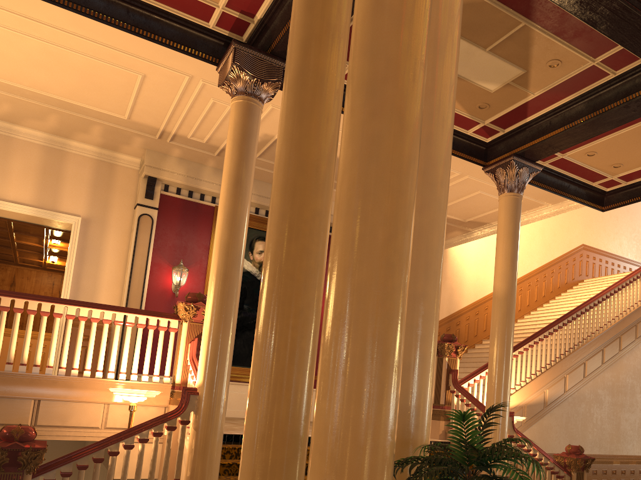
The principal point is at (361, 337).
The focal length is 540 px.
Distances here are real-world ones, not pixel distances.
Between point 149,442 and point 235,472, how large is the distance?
4.05 ft

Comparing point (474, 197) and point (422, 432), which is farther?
point (474, 197)

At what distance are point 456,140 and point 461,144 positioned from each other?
11 cm

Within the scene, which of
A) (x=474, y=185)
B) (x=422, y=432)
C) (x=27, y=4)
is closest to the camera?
(x=422, y=432)

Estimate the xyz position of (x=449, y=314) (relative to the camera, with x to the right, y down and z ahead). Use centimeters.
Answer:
(223, -58, 1419)

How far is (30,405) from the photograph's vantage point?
20.0 feet

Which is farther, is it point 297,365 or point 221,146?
point 221,146

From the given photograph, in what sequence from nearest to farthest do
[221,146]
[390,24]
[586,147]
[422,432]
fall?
[390,24] < [422,432] < [586,147] < [221,146]

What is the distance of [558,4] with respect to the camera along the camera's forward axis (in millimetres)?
5098

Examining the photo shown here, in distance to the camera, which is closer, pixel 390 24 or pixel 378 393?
pixel 378 393

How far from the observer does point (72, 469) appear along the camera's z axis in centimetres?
1420

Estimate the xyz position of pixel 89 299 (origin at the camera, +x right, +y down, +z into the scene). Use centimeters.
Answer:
(-498, -68, 989)

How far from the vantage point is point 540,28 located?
5851mm

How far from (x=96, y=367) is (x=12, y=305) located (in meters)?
5.82

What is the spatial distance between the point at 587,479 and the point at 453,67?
958 cm

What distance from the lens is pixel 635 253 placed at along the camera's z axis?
1854cm

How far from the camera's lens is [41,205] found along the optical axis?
31.4 feet

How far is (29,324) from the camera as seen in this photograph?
6.13 m

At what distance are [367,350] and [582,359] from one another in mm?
9961

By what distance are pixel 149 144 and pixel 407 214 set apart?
8.99 metres

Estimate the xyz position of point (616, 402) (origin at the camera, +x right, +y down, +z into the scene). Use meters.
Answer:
(5.39, 1.40, 11.55)

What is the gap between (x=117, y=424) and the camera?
21.5 feet

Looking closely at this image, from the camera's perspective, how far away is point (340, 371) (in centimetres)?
213
